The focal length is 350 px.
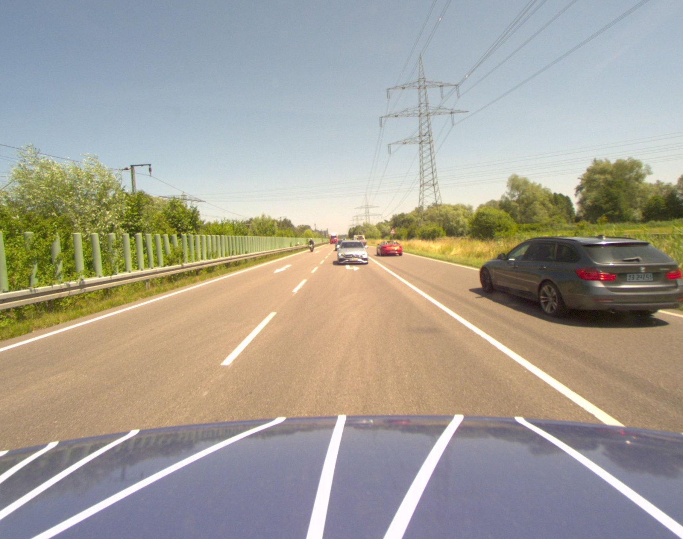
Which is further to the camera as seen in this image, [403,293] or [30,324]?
[403,293]

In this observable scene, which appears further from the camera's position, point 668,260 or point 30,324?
point 30,324

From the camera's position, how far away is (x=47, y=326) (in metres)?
7.33

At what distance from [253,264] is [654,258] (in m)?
21.0

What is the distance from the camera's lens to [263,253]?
2696 centimetres

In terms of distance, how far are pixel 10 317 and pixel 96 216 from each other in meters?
7.20

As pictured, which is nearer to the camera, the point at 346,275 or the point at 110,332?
the point at 110,332

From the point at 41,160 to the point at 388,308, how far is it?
42.7 ft

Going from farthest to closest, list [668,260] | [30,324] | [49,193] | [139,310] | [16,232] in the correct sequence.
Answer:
[49,193]
[16,232]
[139,310]
[30,324]
[668,260]

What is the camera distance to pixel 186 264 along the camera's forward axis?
1481 cm

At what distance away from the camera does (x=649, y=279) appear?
4358mm

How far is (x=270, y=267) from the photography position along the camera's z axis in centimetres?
2147

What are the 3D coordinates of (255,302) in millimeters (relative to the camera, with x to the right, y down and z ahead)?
(-2329, 873, 9513)

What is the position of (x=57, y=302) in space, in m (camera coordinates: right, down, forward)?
(-6.36, 0.72, 7.87)

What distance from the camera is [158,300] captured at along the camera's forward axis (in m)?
10.4

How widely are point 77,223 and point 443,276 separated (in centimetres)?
1347

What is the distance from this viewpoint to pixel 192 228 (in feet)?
67.6

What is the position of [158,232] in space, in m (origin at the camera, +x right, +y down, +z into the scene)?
(-9.36, -1.93, 17.62)

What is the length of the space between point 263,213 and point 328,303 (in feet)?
129

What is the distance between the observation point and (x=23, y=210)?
11567 millimetres

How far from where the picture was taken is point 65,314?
8468mm

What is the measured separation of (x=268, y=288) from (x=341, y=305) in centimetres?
428

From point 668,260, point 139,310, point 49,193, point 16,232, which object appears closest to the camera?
point 668,260
